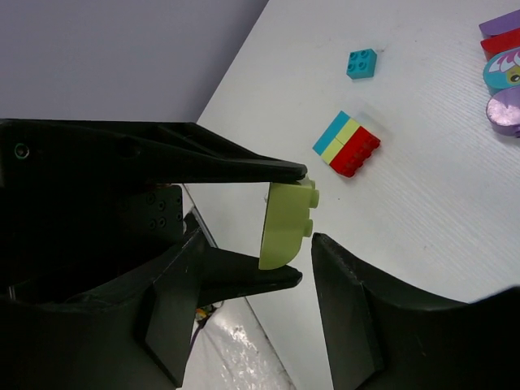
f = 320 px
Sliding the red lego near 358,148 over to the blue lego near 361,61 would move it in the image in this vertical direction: up.
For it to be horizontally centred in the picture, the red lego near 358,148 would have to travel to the left.
